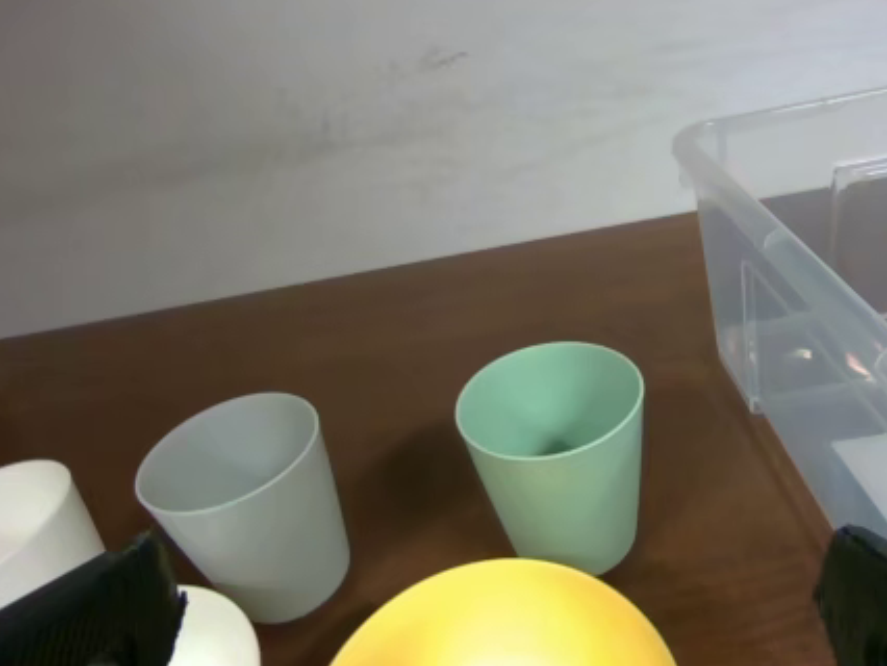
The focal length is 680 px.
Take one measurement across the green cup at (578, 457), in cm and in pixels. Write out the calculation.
Real size ~ 6.7 cm
Opposite edges: (472, 454), (640, 459)
Size in pixels = sqrt((640 - 472)**2 + (459 - 454)**2) = 168 px
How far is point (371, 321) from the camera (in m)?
0.549
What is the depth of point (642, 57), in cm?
55.6
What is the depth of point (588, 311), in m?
0.499
